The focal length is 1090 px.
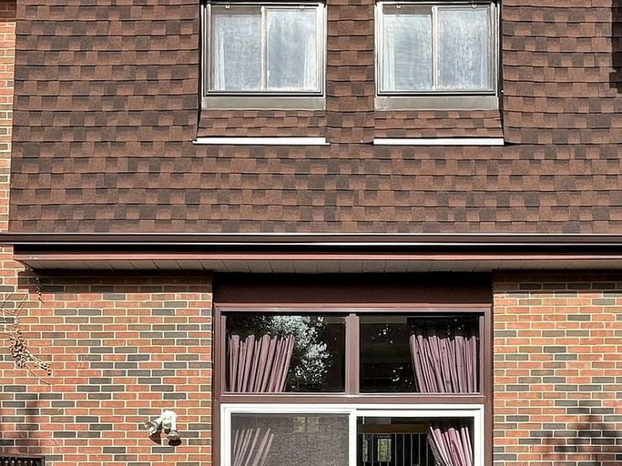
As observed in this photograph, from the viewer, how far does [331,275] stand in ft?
29.4

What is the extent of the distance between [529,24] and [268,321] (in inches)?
128

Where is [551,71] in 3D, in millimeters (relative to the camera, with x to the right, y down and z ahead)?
(1964, -1320, 8857)

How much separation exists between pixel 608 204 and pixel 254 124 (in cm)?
292

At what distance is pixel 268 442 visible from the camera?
8.83 meters

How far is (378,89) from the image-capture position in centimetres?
907

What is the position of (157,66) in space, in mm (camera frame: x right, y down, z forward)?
(-1266, -1371, 9042)

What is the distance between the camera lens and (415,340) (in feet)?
29.2

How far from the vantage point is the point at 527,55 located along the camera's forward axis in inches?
350

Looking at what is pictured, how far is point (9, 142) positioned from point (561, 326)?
4731mm

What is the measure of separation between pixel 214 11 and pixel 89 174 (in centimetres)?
175

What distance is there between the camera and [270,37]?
9.20 m

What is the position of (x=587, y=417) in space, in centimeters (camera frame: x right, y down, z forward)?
(219, 146, 862)

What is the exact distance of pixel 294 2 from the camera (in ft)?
30.2

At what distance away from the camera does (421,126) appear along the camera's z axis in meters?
8.92

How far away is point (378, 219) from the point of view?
864 cm

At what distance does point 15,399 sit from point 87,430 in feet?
2.07

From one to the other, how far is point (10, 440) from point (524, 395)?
13.4 feet
